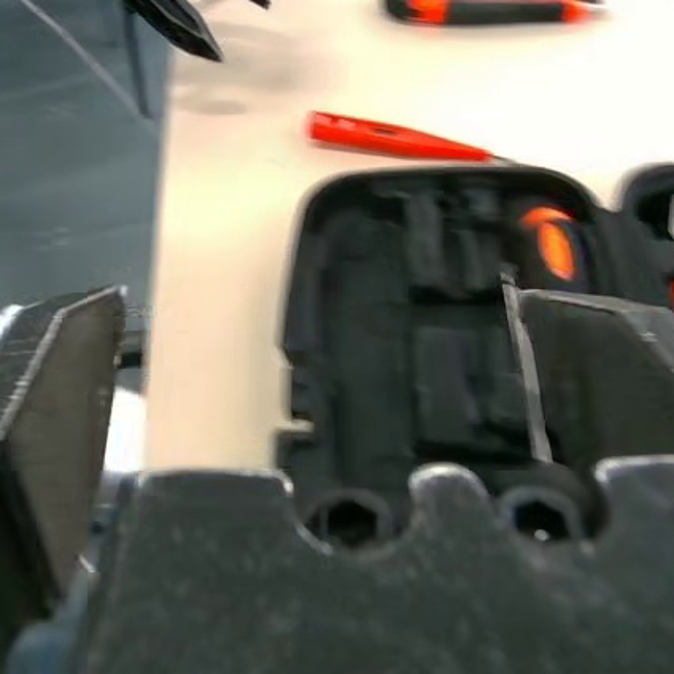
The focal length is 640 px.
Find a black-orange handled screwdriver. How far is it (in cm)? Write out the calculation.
Position in the image: (331, 129)
Edges: (306, 125), (501, 159)
Size in pixels = sqrt((501 - 306)**2 + (159 - 125)**2) = 198 px
Real size ~ 11.1 cm
Distance = focal length * real size / size in pixels = 640 * 11.1 / 198 = 35.9 cm
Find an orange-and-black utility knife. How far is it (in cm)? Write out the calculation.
Position in the image: (420, 2)
Edges: (383, 3), (601, 3)
Size in pixels = 601 - 383 = 218 px
Real size ~ 15.1 cm
Distance = focal length * real size / size in pixels = 640 * 15.1 / 218 = 44.3 cm
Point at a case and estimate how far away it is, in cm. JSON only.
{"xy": [406, 380], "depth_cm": 26.4}
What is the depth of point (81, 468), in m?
0.079
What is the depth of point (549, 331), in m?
0.091
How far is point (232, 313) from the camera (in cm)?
30.4
